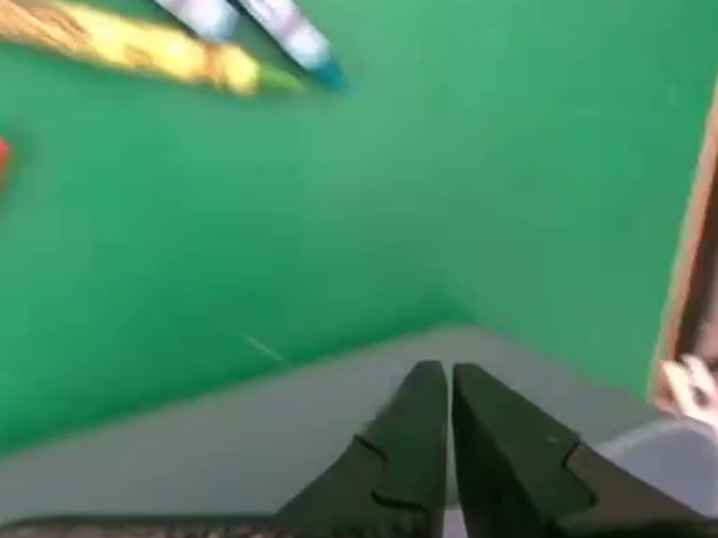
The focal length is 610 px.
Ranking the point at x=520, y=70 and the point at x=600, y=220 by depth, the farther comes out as the point at x=600, y=220.
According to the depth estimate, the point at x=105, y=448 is 147 mm from the camera.
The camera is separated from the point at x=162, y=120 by 139 mm.
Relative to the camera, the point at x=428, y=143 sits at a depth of 168 mm.
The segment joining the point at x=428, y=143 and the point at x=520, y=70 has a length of 34 mm.
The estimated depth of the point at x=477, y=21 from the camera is 160 mm.
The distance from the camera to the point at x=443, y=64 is 161 mm.
